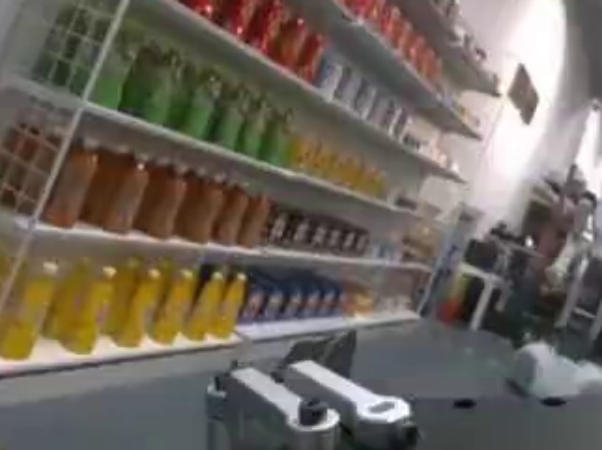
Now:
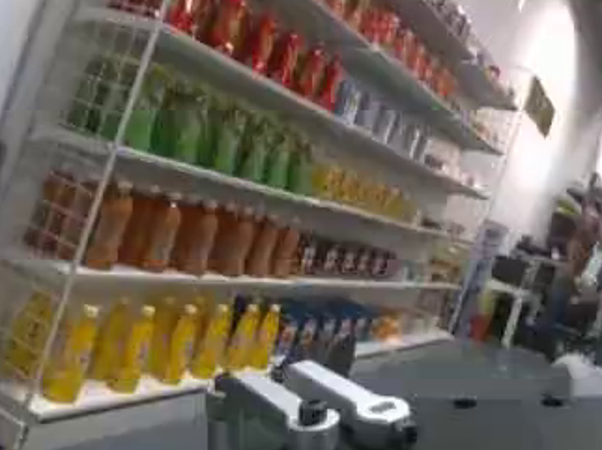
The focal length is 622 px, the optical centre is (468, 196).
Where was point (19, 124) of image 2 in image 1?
out of view
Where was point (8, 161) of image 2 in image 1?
out of view
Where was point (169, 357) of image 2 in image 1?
[128, 320]
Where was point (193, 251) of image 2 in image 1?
[159, 214]
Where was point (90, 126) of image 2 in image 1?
[58, 78]
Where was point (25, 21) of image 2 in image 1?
out of view
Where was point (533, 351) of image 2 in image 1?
[500, 337]
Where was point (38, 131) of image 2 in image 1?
[1, 80]
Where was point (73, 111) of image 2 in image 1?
[40, 62]
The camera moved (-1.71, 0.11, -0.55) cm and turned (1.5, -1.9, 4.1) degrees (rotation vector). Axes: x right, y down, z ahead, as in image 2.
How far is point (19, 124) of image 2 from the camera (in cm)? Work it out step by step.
Same point in image 1: out of view, so can't triangulate
Estimated depth ≈ 139.6 cm
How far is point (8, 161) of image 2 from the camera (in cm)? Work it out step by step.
Same point in image 1: out of view, so can't triangulate
Estimated depth ≈ 139.1 cm
